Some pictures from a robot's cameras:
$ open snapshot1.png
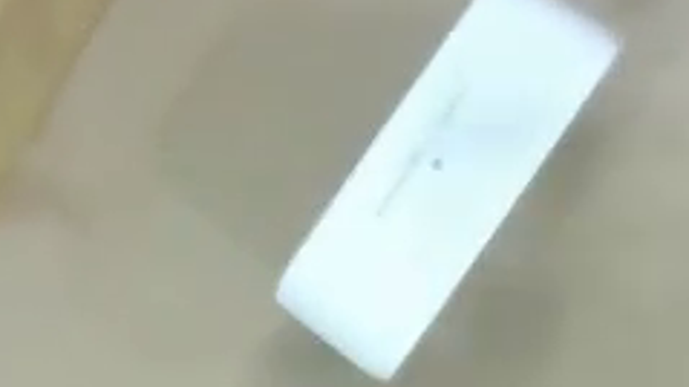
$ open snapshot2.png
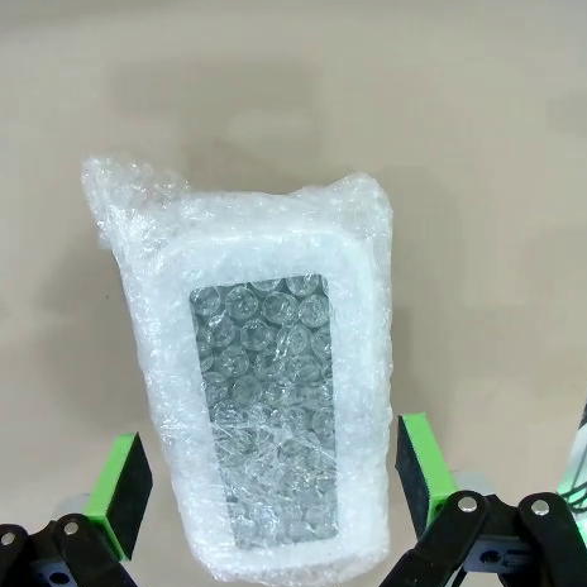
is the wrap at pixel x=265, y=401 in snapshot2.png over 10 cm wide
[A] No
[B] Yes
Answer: [A]
